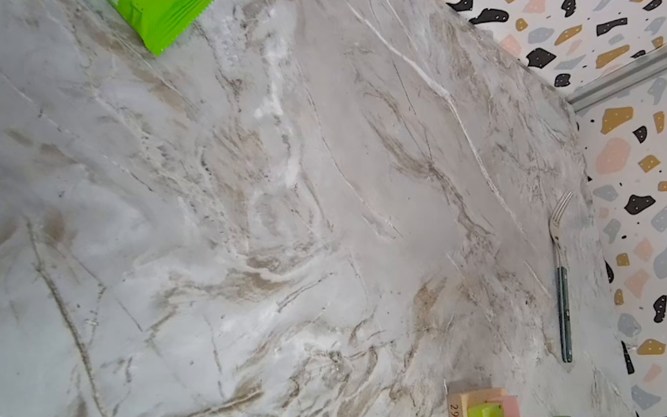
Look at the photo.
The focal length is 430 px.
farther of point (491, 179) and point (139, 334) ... point (491, 179)
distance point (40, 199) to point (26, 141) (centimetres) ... 2.6
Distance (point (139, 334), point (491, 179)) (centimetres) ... 41.3
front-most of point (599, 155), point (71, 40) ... point (71, 40)
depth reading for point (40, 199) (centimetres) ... 20.3
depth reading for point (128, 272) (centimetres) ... 21.7
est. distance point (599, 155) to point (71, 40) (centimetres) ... 83.1
